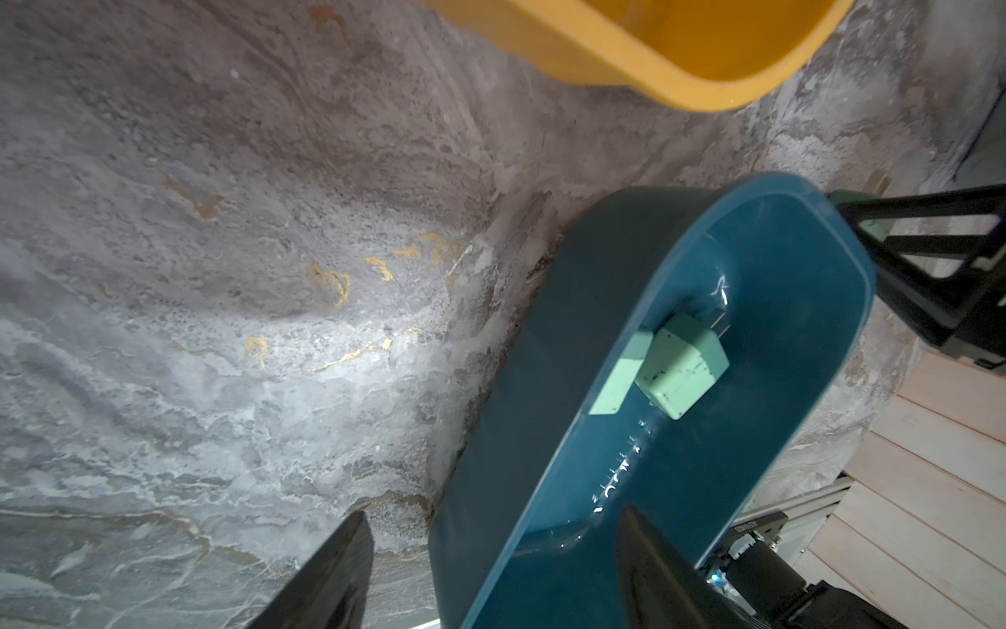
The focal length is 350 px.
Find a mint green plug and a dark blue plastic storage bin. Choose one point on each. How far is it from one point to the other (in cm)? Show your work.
Mint green plug: pixel (686, 363), depth: about 18.7 cm
Dark blue plastic storage bin: pixel (752, 250), depth: about 17.8 cm
Gap in the image plane: about 6.2 cm
Depth gap = 18.7 - 17.8 = 0.9 cm
Total distance = sqrt(gap in the image plane^2 + depth gap^2) = sqrt(6.2^2 + 0.9^2) = 6.3 cm
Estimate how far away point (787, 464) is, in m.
0.41
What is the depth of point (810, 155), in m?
0.20
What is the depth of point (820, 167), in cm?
21.1
